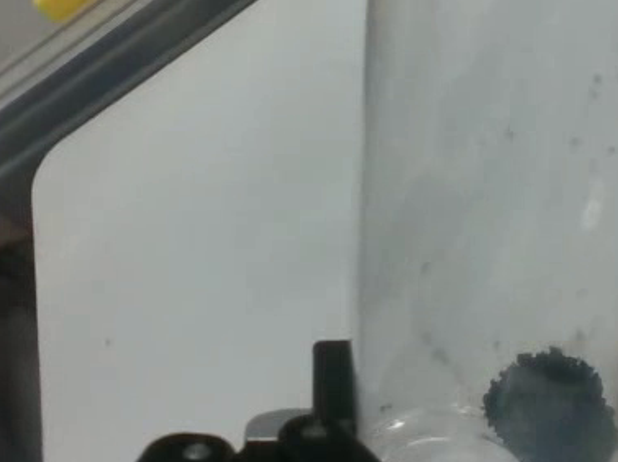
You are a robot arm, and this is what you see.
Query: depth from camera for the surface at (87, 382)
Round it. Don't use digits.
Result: Twenty-one inches
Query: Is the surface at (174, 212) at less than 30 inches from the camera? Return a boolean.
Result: True
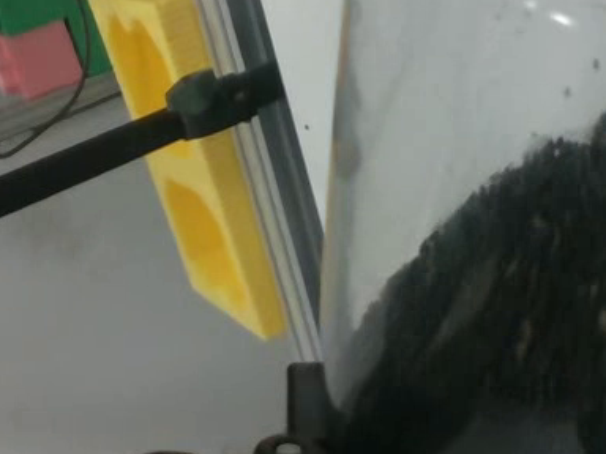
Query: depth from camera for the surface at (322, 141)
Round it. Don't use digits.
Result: Twenty-one inches
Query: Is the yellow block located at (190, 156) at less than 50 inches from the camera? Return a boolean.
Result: True
